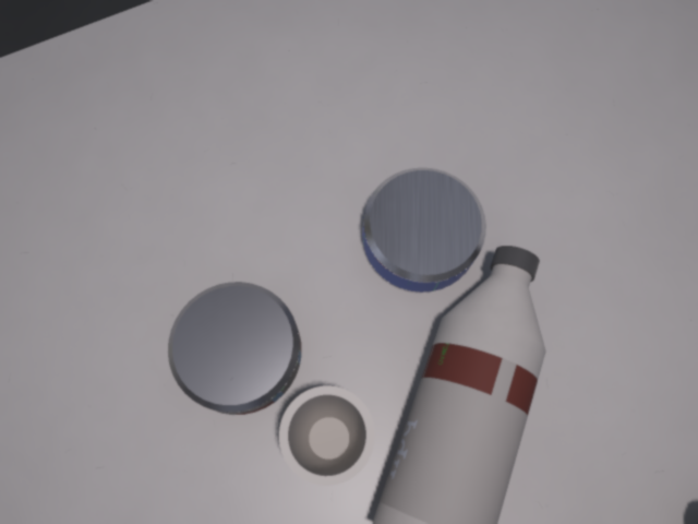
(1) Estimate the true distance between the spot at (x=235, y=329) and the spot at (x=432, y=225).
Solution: 15 centimetres
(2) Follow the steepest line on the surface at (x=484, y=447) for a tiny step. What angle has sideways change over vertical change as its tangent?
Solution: 75 deg
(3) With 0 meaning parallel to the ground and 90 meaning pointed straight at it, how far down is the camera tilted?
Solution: 72 deg
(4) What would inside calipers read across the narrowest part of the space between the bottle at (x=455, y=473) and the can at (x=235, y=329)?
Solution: 8 centimetres
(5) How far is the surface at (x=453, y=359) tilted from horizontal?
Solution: 41 deg
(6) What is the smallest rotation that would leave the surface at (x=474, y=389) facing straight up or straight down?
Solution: 10 deg
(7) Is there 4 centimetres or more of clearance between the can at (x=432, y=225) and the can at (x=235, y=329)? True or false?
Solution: true
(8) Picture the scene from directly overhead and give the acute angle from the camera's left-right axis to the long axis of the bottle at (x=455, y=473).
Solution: 69 deg
